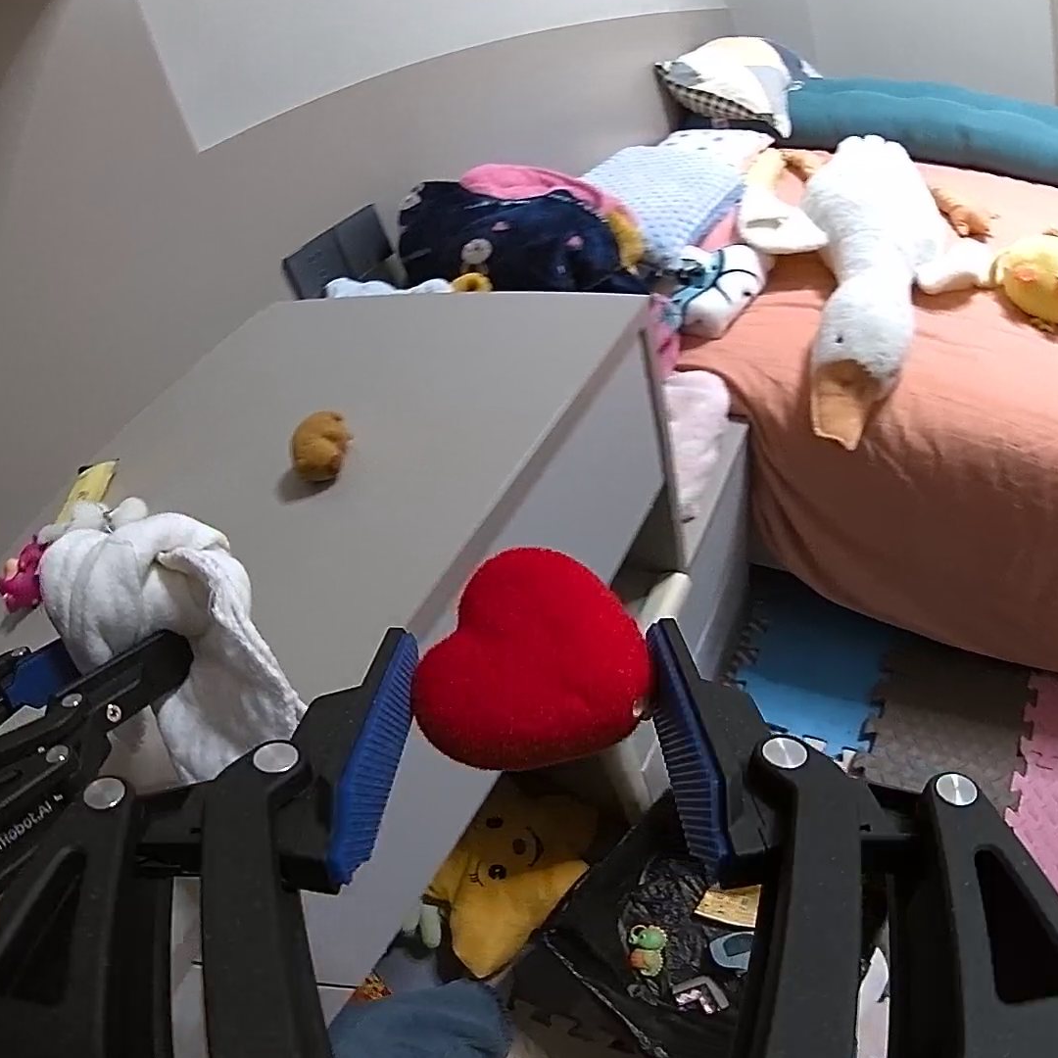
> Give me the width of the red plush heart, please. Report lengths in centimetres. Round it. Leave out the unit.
4
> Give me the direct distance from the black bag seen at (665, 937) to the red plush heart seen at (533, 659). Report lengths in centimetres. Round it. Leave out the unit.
83
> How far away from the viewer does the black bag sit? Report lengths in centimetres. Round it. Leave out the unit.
66
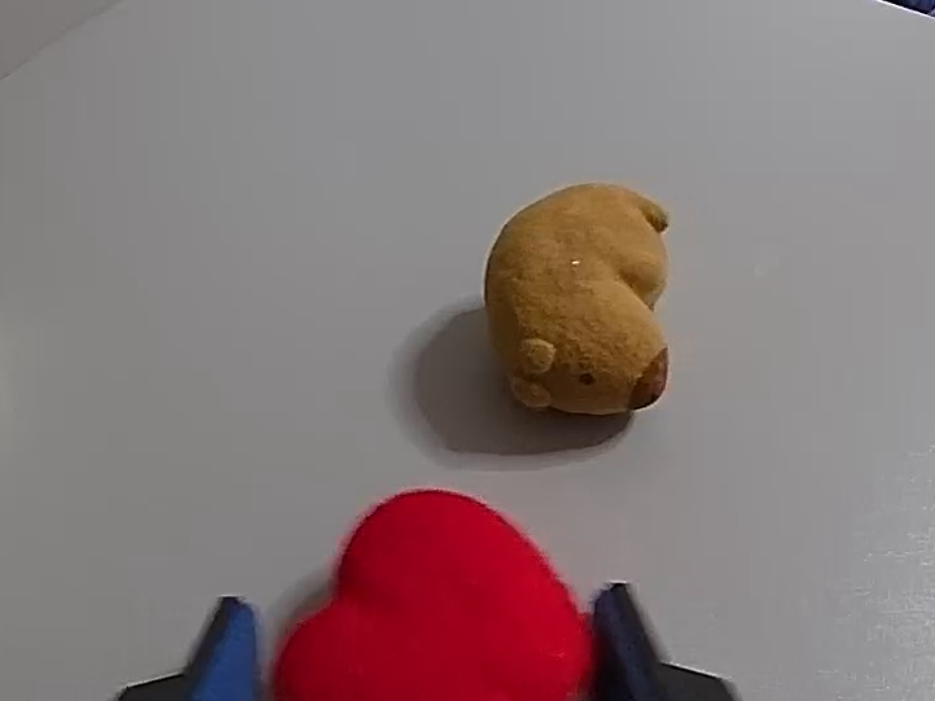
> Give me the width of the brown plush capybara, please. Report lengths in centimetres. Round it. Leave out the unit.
3
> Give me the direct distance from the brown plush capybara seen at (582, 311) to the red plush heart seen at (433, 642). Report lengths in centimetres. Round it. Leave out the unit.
6
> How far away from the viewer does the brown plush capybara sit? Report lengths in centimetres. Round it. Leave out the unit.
14
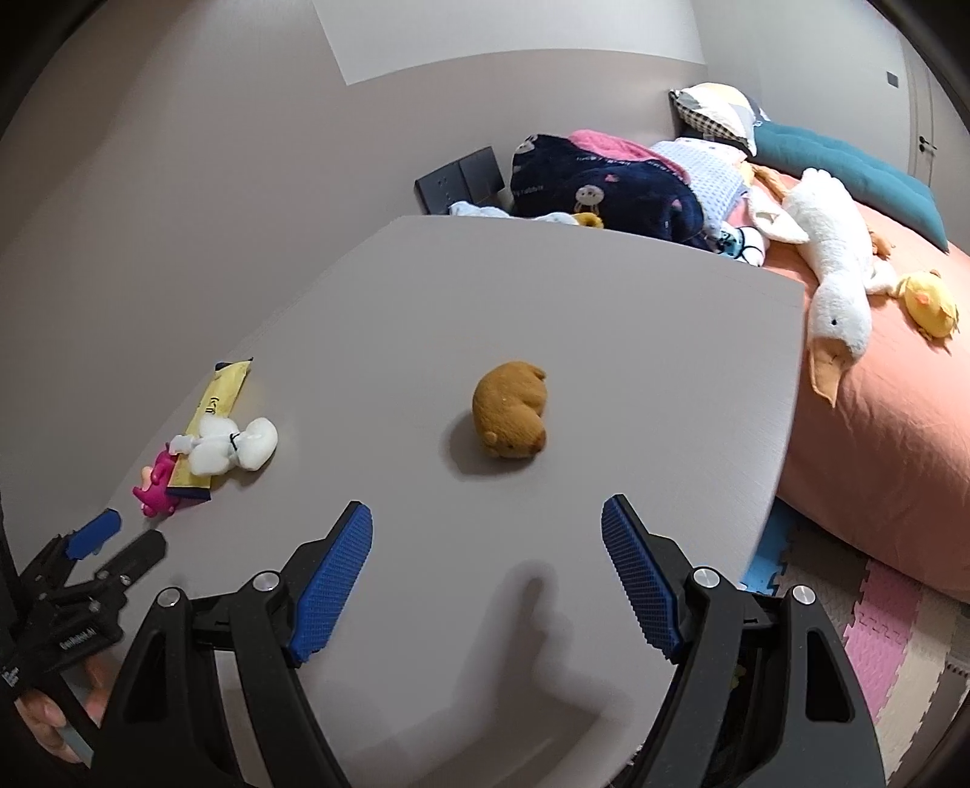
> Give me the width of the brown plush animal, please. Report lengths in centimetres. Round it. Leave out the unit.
3
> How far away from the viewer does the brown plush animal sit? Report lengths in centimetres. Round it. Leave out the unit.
17
